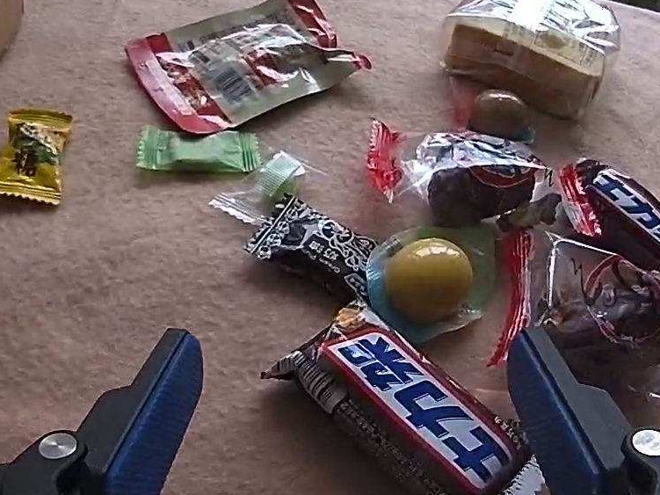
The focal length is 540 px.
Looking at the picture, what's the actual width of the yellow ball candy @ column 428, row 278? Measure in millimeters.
~28 mm.
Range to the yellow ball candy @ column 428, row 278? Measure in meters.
~0.160 m.
